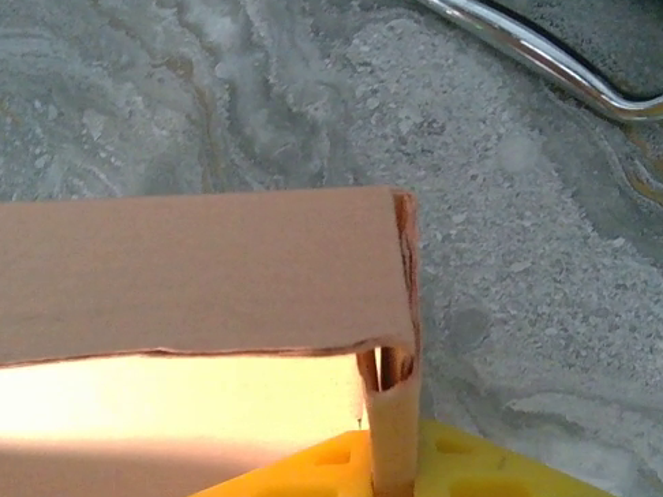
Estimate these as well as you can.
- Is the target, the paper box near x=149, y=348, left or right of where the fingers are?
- left
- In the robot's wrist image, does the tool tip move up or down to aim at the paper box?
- up
